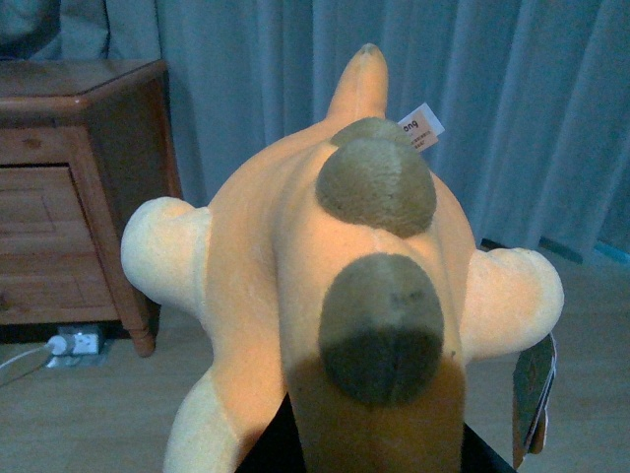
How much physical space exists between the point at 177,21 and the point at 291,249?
0.84 meters

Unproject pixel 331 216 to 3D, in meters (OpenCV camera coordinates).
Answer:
(0.003, -0.004, 0.069)

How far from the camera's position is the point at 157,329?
852 mm

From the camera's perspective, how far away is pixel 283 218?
0.08m

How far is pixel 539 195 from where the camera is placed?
92.5 cm

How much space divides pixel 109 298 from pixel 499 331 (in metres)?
0.69

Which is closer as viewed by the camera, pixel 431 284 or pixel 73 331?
pixel 431 284

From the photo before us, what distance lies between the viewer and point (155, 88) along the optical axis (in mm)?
771

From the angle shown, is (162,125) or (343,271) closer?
(343,271)

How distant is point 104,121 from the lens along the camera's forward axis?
1.845ft

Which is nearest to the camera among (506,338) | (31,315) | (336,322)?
(336,322)

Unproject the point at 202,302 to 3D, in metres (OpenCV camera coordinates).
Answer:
(-0.036, 0.020, 0.127)

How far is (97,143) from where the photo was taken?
21.48 inches

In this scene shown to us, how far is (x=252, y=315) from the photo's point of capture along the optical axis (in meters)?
0.11

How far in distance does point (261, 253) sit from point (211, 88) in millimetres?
795

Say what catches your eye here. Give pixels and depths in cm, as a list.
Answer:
- orange-yellow plush animal (296, 267): 7.0 cm

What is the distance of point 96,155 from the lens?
0.54 meters

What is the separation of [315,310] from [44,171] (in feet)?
2.04
